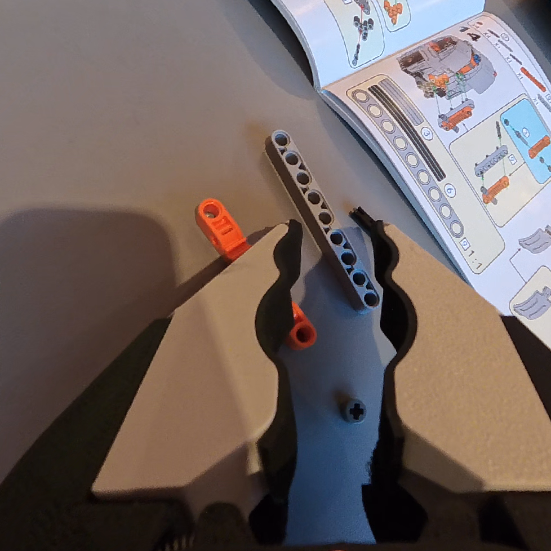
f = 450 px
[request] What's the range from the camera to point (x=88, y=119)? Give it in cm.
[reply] It's 15.3 centimeters away.
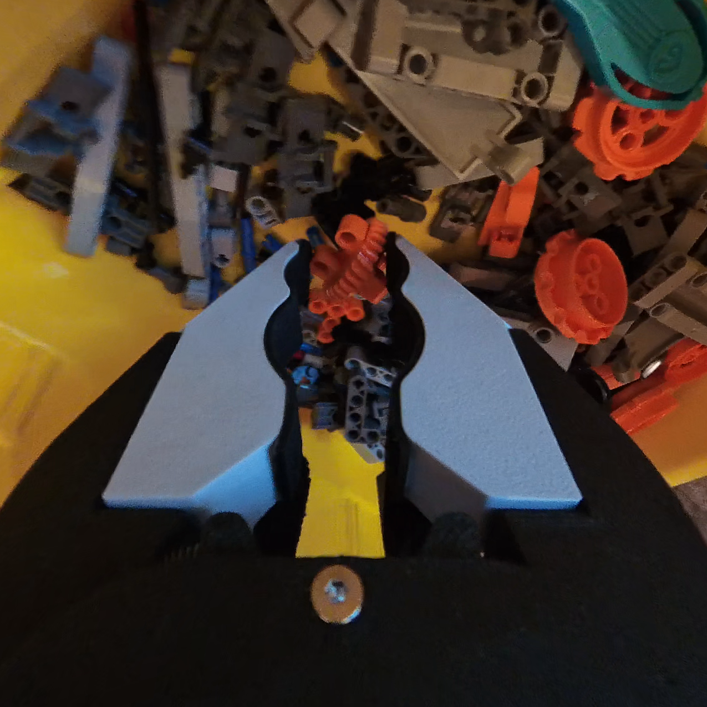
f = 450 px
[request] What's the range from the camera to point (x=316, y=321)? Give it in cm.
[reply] It's 17.6 centimeters away.
